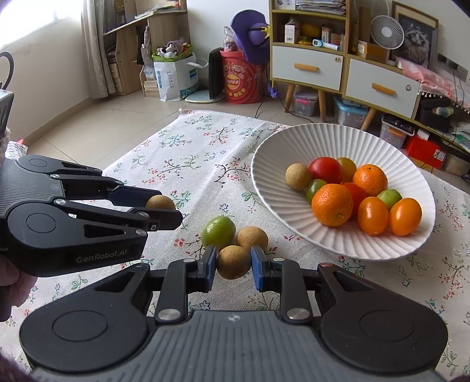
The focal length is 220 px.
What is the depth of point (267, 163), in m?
0.225
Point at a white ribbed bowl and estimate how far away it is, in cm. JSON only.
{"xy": [297, 140], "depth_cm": 25.8}
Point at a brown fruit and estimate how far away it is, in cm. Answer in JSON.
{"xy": [252, 238], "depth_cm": 17.8}
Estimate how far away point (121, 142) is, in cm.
106.7
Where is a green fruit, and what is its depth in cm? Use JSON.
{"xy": [218, 231], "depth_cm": 18.5}
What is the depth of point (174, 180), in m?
0.271
